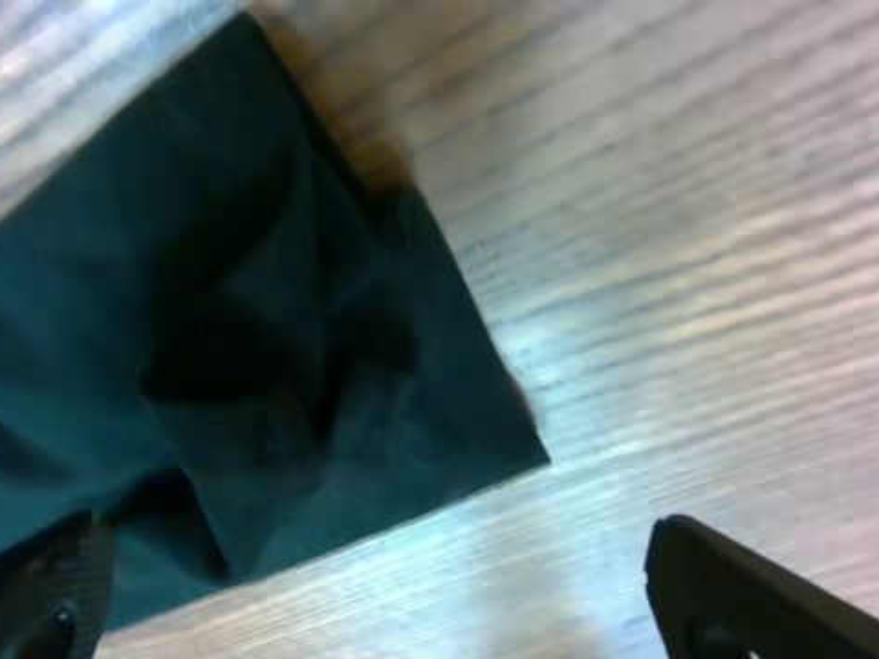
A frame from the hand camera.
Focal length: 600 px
1. How far left/right must the TCP travel to sit in line with the black fabric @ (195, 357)? A rough figure will do. Write numbers in words.
Five centimetres to the left
2. Looking at this photo, what's the depth of the black fabric? A rough figure will do. Write numbers in words.
Sixteen centimetres
